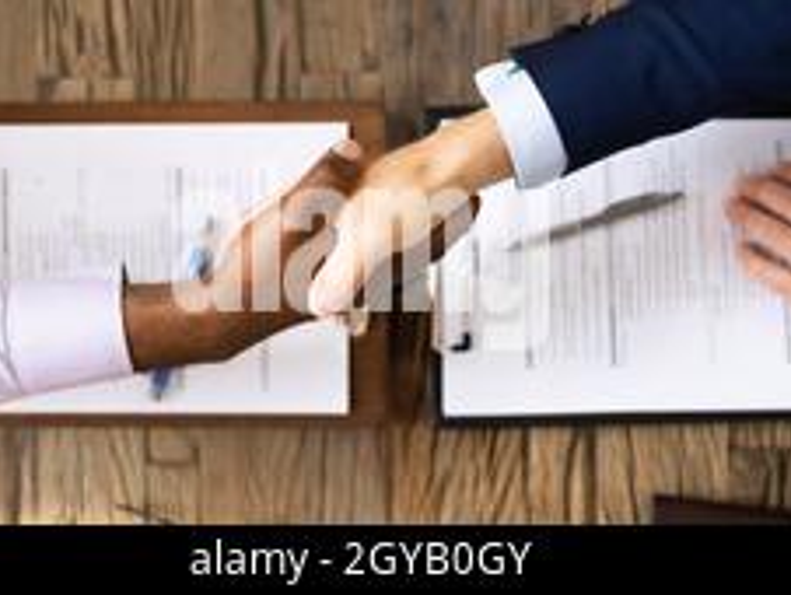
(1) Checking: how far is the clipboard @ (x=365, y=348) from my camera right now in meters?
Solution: It's 1.67 m away.
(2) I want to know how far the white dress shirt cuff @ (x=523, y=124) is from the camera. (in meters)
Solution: About 1.49 m from the camera.
